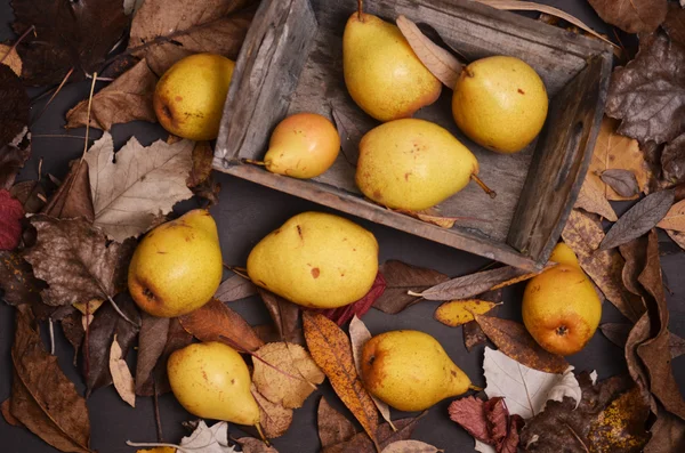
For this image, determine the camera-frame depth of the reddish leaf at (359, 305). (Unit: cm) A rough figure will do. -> 91
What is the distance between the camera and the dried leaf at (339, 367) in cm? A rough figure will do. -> 90
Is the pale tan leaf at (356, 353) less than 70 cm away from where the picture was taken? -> No
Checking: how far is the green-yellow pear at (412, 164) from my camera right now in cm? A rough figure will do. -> 84
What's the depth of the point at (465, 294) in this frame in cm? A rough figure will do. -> 90
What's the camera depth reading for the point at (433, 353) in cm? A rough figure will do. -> 88
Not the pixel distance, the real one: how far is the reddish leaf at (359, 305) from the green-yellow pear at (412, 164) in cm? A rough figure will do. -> 13
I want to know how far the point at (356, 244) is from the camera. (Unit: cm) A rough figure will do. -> 87
